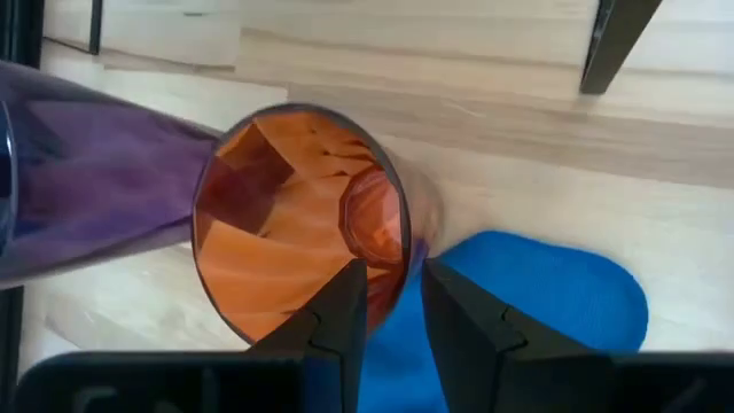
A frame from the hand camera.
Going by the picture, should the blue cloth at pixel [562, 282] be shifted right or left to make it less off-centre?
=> Left.
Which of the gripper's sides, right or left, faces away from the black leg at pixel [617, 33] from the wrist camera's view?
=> Left.
